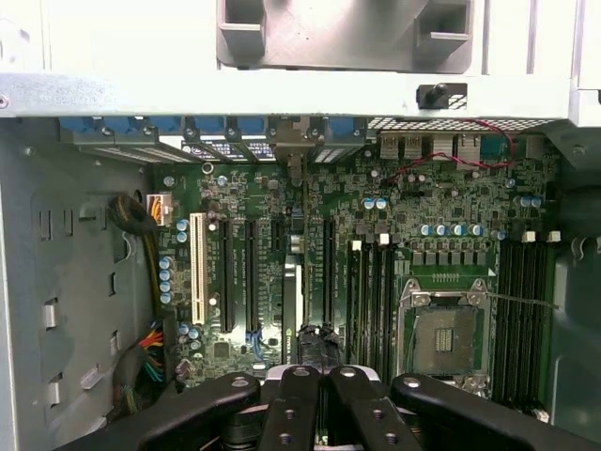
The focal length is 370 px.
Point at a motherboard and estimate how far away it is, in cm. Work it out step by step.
Position in the image: (358, 254)
Endpoints: (160, 266), (502, 266)
Apparent size = 502 − 160 = 342 px
Physical size ≈ 27.5 cm
Depth = focal length × physical size ÷ apparent size = 370 × 27.5 ÷ 342 = 29.8 cm
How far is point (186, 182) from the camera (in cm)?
28.9
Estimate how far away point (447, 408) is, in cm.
9.1
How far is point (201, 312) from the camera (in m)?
0.28
